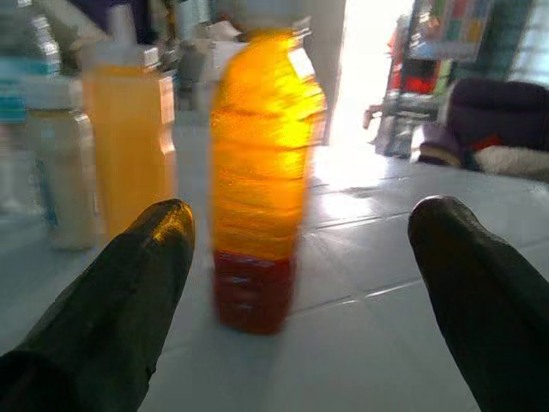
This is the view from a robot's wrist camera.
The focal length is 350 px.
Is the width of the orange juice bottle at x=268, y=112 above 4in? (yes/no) no
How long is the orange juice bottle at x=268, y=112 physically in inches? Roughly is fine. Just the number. 7
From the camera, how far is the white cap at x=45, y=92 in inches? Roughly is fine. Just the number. 10
